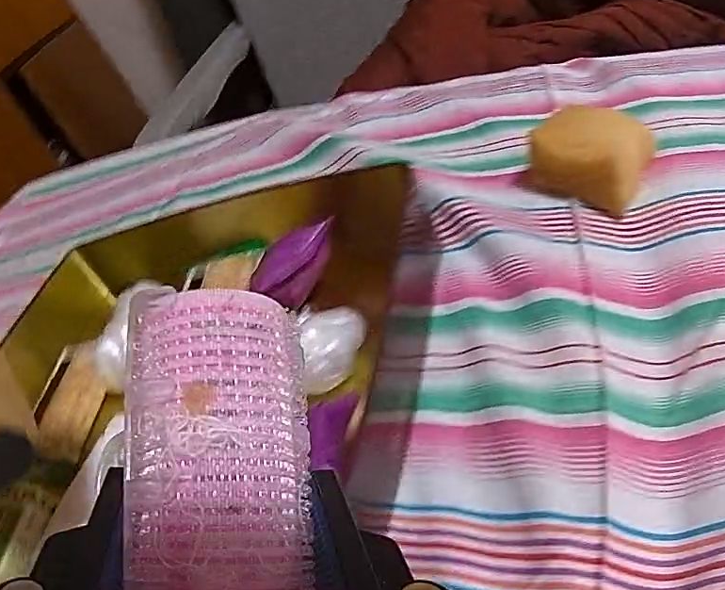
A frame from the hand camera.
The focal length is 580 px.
**Who's closer to the camera, point (319, 501) or point (150, 74)?**
Point (319, 501).

**Who's closer to the camera, point (246, 401) or point (464, 8)?**
Point (246, 401).

**Who's closer to the camera, point (152, 263) or point (298, 421)?**
Point (298, 421).

**Tell me the distance between point (298, 421) and point (464, 8). Measure in m. A rough figure will do.**
Approx. 0.57 m.

**depth of point (4, 264)
Measure in m. A rough figure will do.**
Approx. 0.58 m.

